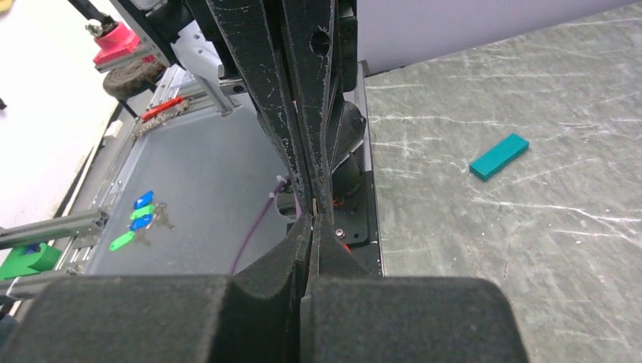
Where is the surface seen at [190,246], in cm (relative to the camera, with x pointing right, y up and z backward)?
(-20.9, -10.3, -50.2)

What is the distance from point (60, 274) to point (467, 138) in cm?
68.2

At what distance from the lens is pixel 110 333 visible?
0.098 ft

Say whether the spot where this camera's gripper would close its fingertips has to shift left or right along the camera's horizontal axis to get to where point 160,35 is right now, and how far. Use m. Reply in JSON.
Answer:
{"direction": "left", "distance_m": 0.203}

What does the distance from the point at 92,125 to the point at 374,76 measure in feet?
8.79

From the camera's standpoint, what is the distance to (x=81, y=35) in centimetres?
255.4

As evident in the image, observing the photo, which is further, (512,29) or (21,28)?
(21,28)

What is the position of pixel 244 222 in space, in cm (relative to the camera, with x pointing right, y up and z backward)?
(-12.5, -6.4, -49.5)

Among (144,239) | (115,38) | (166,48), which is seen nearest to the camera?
(166,48)

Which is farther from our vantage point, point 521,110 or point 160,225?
point 160,225

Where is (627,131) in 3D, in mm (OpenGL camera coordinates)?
(360, 59, -390)

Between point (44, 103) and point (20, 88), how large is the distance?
14.5cm

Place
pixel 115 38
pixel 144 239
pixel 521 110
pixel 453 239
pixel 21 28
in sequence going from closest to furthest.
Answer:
pixel 453 239 < pixel 521 110 < pixel 144 239 < pixel 115 38 < pixel 21 28

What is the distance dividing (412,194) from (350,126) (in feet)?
0.44

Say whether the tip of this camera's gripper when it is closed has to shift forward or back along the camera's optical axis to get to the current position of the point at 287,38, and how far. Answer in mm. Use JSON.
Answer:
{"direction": "back", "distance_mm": 22}

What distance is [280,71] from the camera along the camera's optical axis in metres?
0.13

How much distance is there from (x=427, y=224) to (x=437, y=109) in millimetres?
206

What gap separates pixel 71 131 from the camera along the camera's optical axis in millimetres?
2318

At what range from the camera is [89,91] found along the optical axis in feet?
8.30

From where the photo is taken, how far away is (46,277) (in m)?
0.54

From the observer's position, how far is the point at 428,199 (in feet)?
1.39

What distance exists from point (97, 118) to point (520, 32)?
9.591 ft

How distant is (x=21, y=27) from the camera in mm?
2144

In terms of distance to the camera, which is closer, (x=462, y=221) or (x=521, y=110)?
(x=462, y=221)

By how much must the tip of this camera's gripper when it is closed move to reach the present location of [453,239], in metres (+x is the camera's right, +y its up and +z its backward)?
(0.152, -0.050, -0.232)

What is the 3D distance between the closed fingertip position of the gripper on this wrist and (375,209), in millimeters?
301

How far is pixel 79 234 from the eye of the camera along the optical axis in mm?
612
